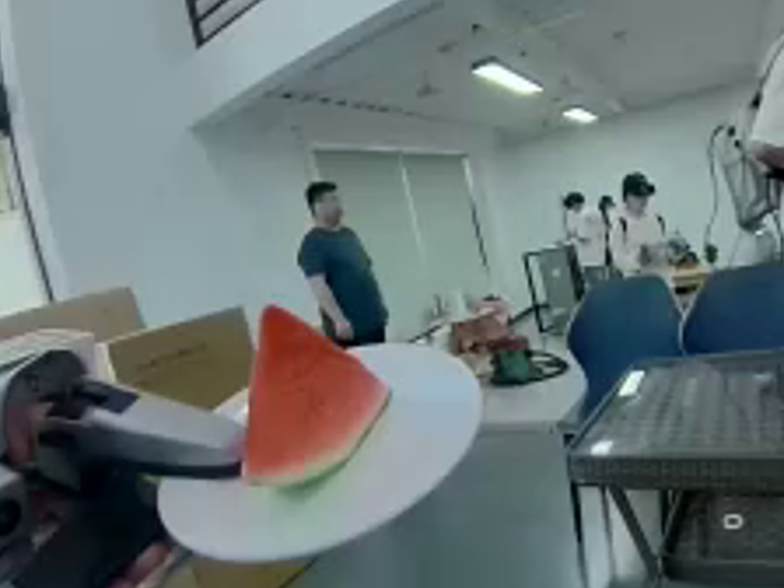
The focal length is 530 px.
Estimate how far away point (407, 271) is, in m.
5.410
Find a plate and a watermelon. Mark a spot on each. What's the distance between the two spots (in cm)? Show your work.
Plate: at (225, 519), depth ≈ 19.7 cm
Watermelon: at (313, 407), depth ≈ 21.4 cm
Offset across the image ≈ 5.4 cm
Depth offset = 21.4 - 19.7 = 1.7 cm
Total distance = √(offset across the image² + depth offset²) = √(5.4² + 1.7²) = 5.7 cm
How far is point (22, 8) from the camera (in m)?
2.320
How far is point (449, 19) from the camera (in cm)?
311.1
